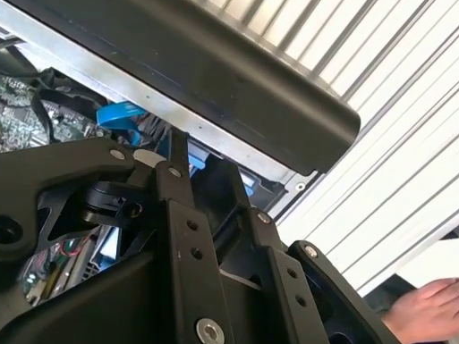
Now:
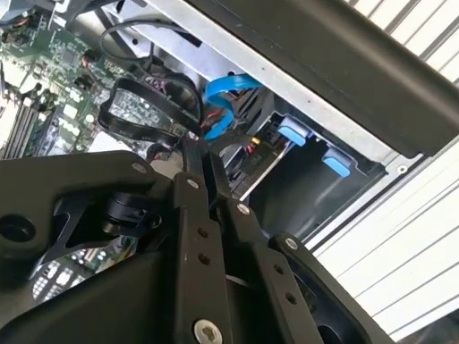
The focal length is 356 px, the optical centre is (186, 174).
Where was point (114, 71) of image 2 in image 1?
[14, 86]
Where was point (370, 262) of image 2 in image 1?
hidden
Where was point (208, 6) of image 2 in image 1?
[78, 33]
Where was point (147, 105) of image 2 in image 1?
[56, 121]
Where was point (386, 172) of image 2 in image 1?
[286, 190]
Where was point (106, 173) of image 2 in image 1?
on the gripper
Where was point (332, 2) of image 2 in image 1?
[210, 24]
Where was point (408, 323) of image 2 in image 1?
hidden
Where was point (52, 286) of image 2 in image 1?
out of view
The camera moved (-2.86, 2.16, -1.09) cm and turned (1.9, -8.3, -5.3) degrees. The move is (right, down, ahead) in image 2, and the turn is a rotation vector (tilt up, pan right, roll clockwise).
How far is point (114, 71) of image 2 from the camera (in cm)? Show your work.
Match in image 1: (14, 86)
Lens distortion: small
Without the rotation = (14, 86) rotated by (-1.9, 8.3, 5.3) degrees = (82, 91)
Disparity in x = 82 − 114 = -32 px
Pixels from centre = 82 − 186 = -104 px
Depth = (focal length × move right − pixels from centre × move ahead) ÷ disparity = (356 × (-2.86) − (-104) × (-1.09)) ÷ (-32) = (-1018.16 − 113.36) ÷ (-32) = -1131.52 ÷ (-32) = 35.4 cm
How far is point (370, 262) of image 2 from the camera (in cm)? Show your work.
Match in image 1: hidden, so can't triangulate
Estimated depth ≈ 41.4 cm
